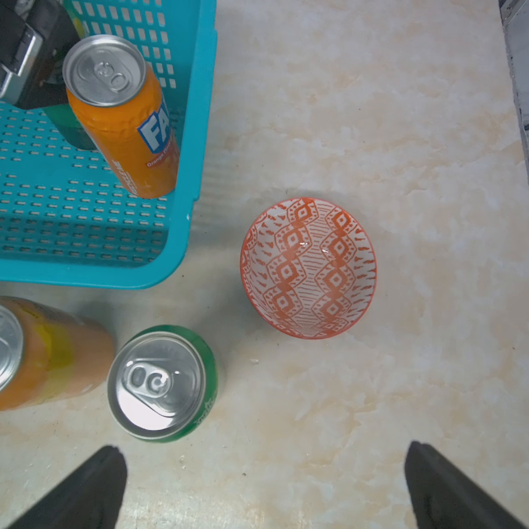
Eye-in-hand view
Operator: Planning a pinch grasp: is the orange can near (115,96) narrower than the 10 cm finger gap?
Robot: yep
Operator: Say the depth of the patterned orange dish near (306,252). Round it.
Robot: 29 cm
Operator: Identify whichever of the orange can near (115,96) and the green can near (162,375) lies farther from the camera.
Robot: the orange can
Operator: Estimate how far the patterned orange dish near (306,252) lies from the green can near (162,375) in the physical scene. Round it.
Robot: 18 cm
